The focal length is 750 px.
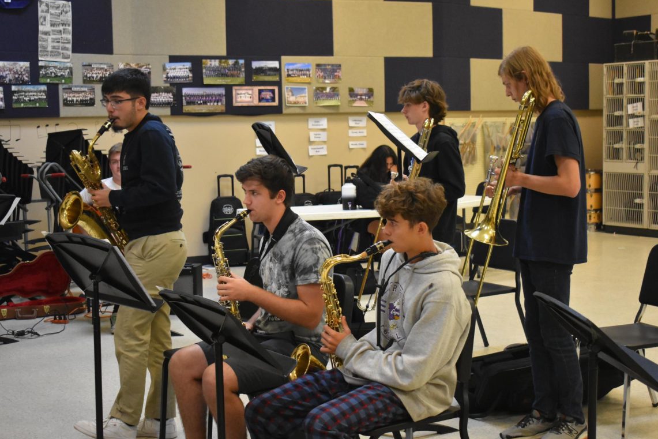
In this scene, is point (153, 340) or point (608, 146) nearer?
point (153, 340)

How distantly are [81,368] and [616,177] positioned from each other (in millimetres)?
8062

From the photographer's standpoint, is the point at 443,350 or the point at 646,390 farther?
the point at 646,390

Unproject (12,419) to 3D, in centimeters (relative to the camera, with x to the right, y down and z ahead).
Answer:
(-164, 104, 390)

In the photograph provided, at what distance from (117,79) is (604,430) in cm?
282

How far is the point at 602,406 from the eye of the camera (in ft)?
12.8

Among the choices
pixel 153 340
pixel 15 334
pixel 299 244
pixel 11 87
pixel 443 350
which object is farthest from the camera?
pixel 11 87

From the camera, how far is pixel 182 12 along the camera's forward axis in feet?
27.0

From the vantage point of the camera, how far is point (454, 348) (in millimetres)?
2538

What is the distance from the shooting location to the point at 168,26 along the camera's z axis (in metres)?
8.18

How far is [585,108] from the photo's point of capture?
36.4 ft

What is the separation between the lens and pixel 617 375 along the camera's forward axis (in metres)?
3.92

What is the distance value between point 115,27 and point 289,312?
5961 mm

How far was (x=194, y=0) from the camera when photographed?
8.29 meters

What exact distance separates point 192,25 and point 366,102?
2246 millimetres

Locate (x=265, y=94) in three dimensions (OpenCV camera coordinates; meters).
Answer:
(-0.73, -1.44, 8.65)

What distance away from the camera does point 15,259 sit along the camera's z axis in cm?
676

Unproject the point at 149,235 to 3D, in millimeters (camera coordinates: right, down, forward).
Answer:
(-832, 72, 3475)

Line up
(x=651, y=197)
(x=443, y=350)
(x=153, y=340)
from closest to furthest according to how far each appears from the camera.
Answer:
1. (x=443, y=350)
2. (x=153, y=340)
3. (x=651, y=197)

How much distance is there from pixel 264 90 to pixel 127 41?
5.26 feet

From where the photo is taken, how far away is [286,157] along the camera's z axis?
3.52 meters

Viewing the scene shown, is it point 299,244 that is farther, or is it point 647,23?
point 647,23

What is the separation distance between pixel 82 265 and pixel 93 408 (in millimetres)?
1407
